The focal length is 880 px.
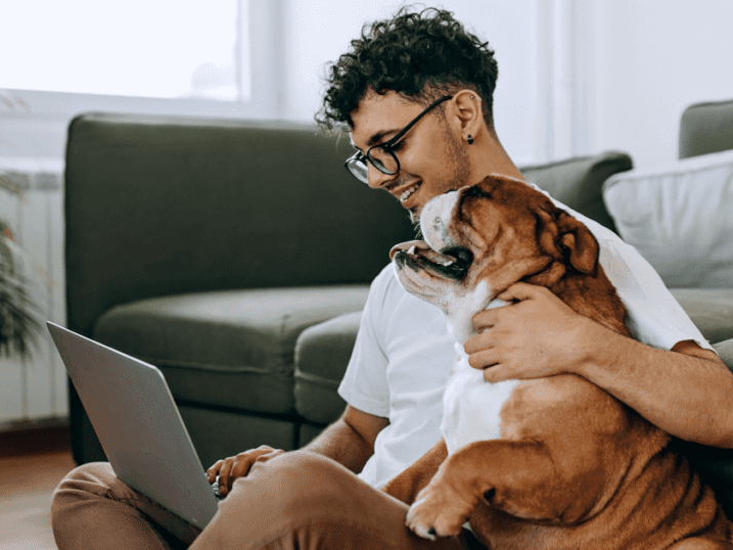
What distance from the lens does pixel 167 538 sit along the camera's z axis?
130cm

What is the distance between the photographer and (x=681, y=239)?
2.27 m

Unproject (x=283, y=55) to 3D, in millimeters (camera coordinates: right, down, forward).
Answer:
(-391, -1037, 4182)

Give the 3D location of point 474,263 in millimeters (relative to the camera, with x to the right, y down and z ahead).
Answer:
(135, -15, 1097)

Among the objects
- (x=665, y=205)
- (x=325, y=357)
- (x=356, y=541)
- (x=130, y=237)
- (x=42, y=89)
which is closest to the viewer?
(x=356, y=541)

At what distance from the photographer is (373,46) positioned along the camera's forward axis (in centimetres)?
139

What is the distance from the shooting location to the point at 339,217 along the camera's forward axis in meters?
2.99

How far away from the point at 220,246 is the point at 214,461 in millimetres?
826

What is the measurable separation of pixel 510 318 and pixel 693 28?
2596 mm

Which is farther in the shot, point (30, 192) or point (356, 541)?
point (30, 192)

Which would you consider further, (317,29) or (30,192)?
(317,29)

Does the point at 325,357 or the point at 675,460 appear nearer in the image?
the point at 675,460

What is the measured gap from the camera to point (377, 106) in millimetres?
1372

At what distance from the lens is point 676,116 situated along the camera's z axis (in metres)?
3.32

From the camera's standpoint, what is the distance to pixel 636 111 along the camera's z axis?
3507 mm

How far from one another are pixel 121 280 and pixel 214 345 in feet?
2.22

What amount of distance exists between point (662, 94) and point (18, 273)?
97.0 inches

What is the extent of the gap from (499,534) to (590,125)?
300 cm

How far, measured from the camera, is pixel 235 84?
4.14 metres

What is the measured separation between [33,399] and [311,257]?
1122mm

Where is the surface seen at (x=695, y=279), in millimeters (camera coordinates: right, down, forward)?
(855, 12, 2264)

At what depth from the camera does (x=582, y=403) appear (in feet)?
3.24

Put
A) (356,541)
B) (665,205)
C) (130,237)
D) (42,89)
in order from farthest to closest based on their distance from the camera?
(42,89) → (130,237) → (665,205) → (356,541)
